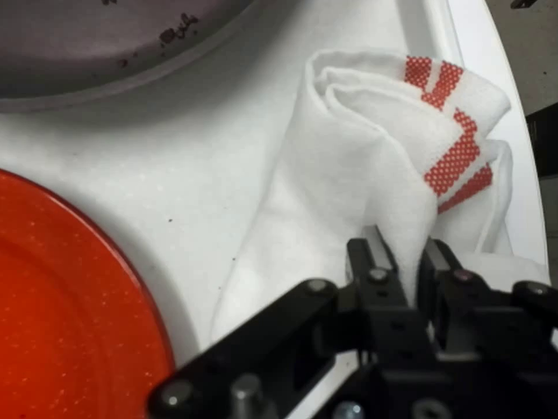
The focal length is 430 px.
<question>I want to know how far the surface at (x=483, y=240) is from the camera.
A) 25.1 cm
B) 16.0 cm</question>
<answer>B</answer>
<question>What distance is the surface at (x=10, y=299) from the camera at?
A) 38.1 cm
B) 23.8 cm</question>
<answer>B</answer>
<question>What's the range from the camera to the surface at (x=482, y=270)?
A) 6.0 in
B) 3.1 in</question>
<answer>A</answer>
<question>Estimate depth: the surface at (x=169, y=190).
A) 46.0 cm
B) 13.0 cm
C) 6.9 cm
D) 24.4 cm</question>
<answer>D</answer>
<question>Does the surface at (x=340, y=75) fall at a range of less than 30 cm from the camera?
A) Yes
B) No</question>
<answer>A</answer>
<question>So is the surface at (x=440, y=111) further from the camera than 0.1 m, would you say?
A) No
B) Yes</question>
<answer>B</answer>
